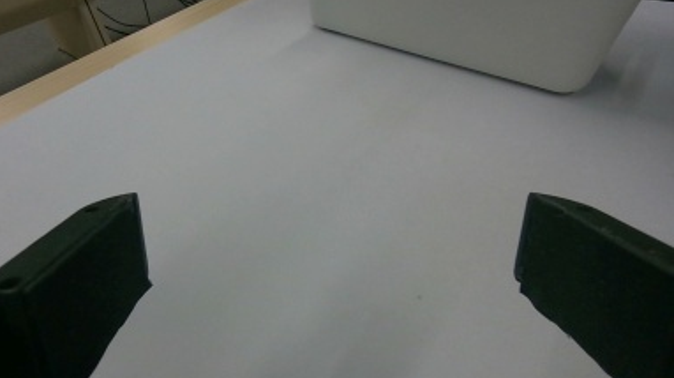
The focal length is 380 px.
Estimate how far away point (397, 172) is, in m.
0.261
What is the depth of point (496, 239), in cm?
22.0
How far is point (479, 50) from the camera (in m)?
0.320
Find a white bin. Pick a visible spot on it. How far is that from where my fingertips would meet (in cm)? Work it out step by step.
Where the fingertips would meet: pixel (332, 204), depth ~ 11.4 cm
White bin: pixel (521, 23), depth ~ 28.7 cm
Forward = object depth - fingertip depth = 28.7 - 11.4 = 17.3 cm
Right of the fingertips ~ 15.8 cm
Down from the fingertips ~ -12.5 cm
Total distance = sqrt(forward**2 + right**2 + down**2) = sqrt(17.3**2 + 15.8**2 + (-12.5)**2) = 26.6 cm
